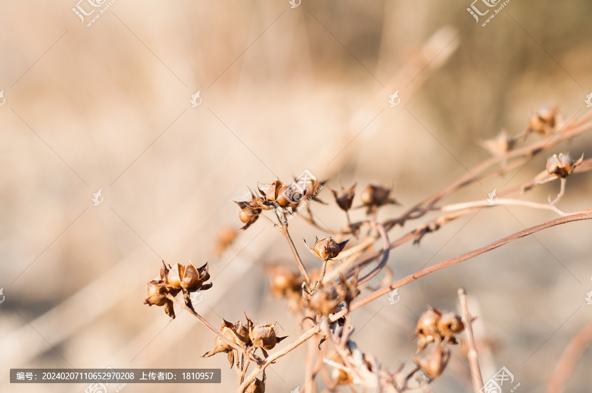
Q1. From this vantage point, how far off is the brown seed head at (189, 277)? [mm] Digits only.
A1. 190

